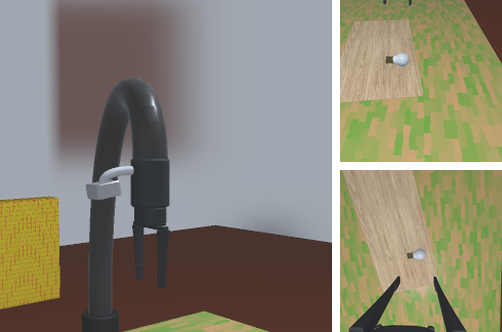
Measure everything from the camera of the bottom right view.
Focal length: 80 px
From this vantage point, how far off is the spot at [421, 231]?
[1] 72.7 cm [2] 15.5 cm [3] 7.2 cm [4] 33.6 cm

4

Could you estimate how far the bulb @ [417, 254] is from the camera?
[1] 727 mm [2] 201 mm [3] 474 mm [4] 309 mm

4

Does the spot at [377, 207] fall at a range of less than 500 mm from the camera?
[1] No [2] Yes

2

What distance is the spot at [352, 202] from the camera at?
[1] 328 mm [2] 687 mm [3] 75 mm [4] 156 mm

1

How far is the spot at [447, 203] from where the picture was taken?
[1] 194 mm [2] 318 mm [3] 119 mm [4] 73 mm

2

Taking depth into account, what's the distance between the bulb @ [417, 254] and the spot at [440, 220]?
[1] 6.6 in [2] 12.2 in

1

